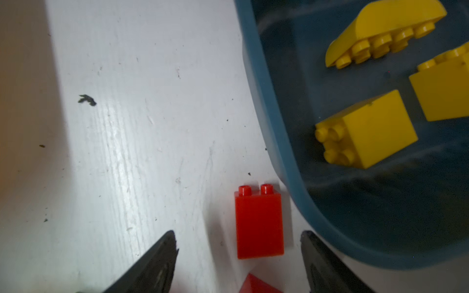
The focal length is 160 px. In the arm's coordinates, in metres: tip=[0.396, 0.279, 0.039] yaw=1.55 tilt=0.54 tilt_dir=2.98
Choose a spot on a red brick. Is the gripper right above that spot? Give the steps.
Red brick: at (259, 222)
Spot straight below the gripper: (233, 225)
Error right in the picture ≈ 0.018 m
Error up in the picture ≈ 0.001 m
Picture right, in the arm's axes = (cos(yaw), sin(yaw)) = (cos(1.55), sin(1.55)) = (0.021, 1.000)
Picture up, in the arm's axes = (-sin(yaw), cos(yaw)) = (-1.000, 0.021)
Move = error right × picture right + error up × picture up = 0.018 × (0.021, 1.000) + 0.001 × (-1.000, 0.021) = (-0.001, 0.018) m
Goal = tip + move = (0.396, 0.279) + (-0.001, 0.018) = (0.395, 0.297) m
Length of the move = √((-0.001)² + 0.018²) = 0.018 m
Lined up (within 0.02 m)? 0.018 < 0.02, so yes
